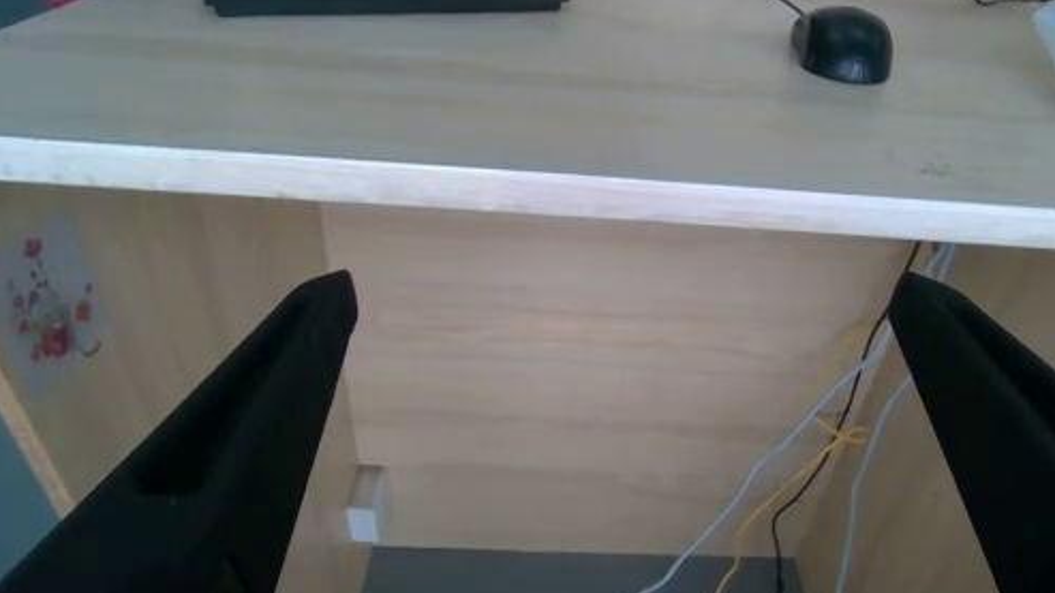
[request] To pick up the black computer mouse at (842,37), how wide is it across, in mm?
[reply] Maybe 56 mm.
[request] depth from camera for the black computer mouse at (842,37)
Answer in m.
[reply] It's 0.409 m away.
